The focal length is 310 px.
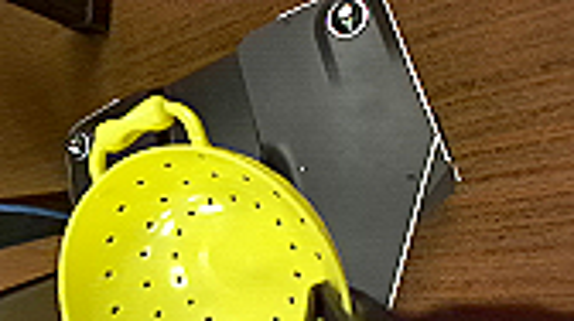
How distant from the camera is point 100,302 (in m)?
0.136

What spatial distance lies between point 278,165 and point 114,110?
39.5 cm

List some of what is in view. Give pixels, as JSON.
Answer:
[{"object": "loop handle", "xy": [134, 124]}]

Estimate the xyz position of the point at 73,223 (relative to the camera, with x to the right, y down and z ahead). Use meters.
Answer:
(-0.087, 0.026, 0.127)

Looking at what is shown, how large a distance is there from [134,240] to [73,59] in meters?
0.975

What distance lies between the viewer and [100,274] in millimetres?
138

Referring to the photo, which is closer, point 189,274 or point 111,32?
point 189,274

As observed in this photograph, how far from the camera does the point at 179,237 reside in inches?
6.06

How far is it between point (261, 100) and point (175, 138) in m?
0.203

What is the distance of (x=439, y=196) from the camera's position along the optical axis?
40.3 cm

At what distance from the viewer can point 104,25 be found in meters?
0.827

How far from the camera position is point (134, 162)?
0.127 metres

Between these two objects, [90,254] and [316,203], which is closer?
[90,254]

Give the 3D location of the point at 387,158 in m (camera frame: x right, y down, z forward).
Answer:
(0.127, -0.002, 0.387)

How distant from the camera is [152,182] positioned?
0.145 meters

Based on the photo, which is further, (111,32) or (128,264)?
(111,32)

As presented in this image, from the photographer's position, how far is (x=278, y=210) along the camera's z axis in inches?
5.75
